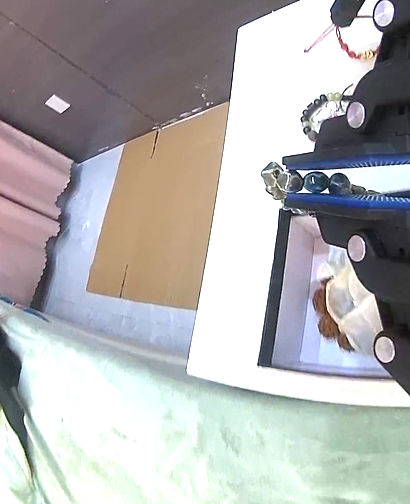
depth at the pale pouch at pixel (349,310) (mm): 196
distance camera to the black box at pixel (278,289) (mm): 210
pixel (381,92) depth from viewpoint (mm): 61
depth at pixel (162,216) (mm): 1117
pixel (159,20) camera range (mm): 750
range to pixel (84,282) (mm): 1334
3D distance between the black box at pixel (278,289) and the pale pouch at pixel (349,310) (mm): 49
